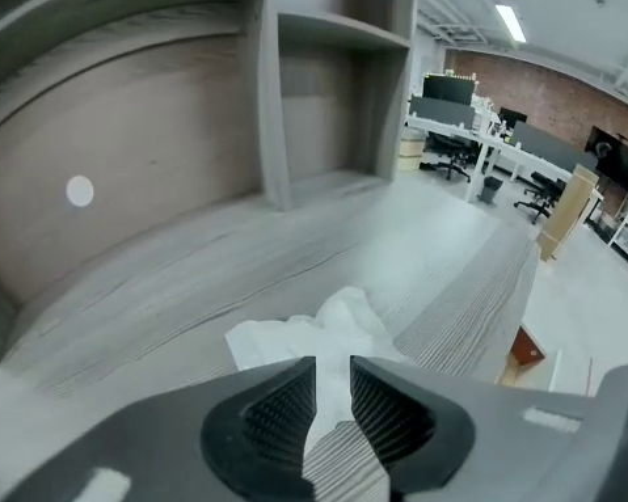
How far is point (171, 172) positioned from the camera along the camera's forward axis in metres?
0.275

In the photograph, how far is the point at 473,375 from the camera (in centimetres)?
11.5

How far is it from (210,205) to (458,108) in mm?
2444

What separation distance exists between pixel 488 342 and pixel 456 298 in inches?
2.22

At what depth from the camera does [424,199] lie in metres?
0.332

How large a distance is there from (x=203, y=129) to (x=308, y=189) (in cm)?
20.5

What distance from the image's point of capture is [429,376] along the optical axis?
6.5 centimetres

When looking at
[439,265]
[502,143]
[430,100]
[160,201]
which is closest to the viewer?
[439,265]

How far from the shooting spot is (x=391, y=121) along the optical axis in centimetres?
33.8

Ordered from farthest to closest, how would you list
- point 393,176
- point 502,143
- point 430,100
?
point 430,100, point 502,143, point 393,176

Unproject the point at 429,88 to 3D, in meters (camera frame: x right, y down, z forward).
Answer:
(1.264, -1.907, 1.668)

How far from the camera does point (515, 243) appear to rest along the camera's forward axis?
231 millimetres

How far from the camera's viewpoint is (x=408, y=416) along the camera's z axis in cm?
5.1

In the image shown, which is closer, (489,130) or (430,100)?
(489,130)

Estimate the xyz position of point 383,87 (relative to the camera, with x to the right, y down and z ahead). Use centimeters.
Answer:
(12.7, -32.6, 31.0)

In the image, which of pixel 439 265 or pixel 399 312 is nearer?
pixel 399 312

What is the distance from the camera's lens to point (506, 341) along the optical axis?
5.05 inches

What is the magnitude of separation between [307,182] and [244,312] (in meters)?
0.290

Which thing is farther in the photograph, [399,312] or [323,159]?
[323,159]

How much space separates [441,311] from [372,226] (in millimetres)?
148

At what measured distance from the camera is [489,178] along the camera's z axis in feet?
5.846

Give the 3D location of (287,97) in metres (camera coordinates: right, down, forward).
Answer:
(-0.052, -0.274, 0.304)

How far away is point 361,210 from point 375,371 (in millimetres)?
258
